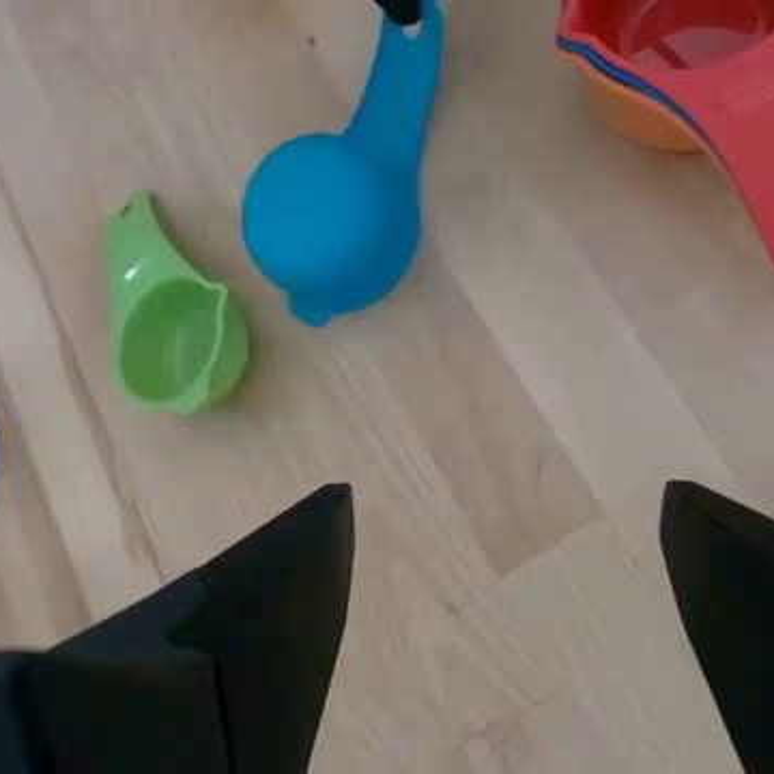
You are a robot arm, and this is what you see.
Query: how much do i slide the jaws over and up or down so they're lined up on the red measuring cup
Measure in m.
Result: Translate 0.07 m to the right and 0.07 m up.
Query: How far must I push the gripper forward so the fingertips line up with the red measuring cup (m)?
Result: Approximately 0.13 m.
